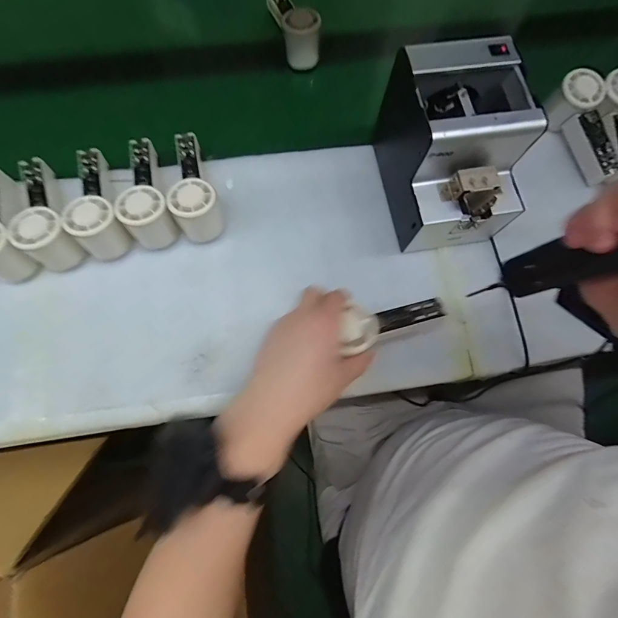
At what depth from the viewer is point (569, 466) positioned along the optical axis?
266 mm

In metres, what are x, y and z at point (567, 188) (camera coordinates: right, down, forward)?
(0.401, -0.187, 0.523)

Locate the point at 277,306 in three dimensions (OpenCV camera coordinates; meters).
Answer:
(-0.041, -0.004, 0.434)

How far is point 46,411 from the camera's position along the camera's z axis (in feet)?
1.280

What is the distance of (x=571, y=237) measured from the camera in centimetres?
21.6

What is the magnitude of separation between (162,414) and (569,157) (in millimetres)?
661

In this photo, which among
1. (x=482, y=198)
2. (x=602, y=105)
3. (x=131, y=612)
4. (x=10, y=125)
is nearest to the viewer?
(x=131, y=612)

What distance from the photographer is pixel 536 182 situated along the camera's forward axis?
0.564 m

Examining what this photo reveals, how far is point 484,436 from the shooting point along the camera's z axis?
0.352m

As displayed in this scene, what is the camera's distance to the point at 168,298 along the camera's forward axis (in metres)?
0.425

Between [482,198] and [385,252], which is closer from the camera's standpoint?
[482,198]

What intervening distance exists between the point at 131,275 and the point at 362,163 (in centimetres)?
34.8

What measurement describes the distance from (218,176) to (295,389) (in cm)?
34.2

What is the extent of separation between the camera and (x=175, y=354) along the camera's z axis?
0.410 metres

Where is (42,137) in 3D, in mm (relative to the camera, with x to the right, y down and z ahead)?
(-590, -378, 745)

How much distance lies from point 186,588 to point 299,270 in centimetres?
33.2

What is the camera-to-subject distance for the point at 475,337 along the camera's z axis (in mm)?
422

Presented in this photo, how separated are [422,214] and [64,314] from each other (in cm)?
44.7

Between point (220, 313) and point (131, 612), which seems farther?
point (220, 313)

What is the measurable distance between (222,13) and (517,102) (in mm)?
673

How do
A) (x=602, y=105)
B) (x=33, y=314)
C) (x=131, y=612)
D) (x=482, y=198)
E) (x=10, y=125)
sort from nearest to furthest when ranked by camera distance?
(x=131, y=612) → (x=482, y=198) → (x=33, y=314) → (x=602, y=105) → (x=10, y=125)

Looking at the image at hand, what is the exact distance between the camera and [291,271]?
0.446 metres

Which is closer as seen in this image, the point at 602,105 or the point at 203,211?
the point at 203,211
